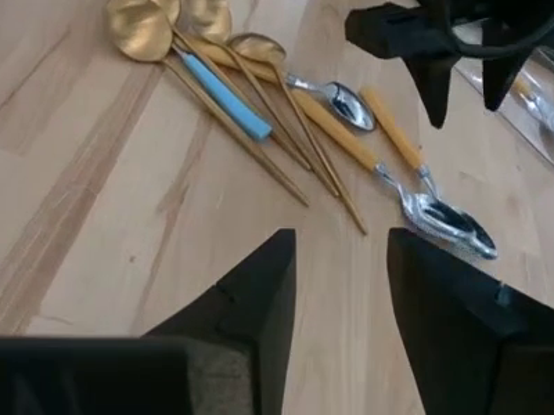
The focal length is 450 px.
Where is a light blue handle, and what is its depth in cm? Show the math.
Position in the image: (231, 104)
Endpoints: (182, 59), (266, 136)
Apparent size = √((266 − 182)² + (136 − 59)²) = 114 px
True size ≈ 8.9 cm
Distance from the camera = focal length × true size ÷ apparent size = 450 × 8.9 ÷ 114 = 35.1 cm
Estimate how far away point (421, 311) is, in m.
0.083
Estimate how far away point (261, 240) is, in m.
0.292
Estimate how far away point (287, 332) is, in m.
0.087
